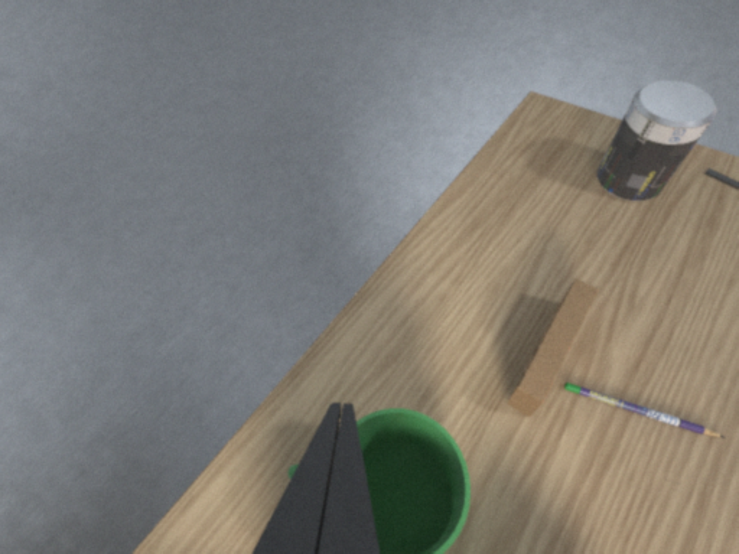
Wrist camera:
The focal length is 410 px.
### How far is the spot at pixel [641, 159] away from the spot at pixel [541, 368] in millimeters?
264 mm

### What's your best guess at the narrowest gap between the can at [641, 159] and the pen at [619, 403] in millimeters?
243 mm

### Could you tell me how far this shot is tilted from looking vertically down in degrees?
33 degrees

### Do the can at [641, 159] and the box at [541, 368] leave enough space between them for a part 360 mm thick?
nope

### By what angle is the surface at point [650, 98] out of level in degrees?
0 degrees

